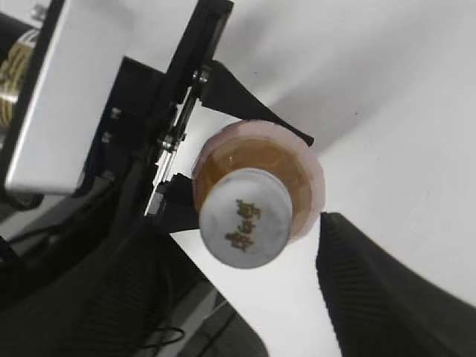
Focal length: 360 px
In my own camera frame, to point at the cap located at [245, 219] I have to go up.
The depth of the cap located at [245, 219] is 0.11m.
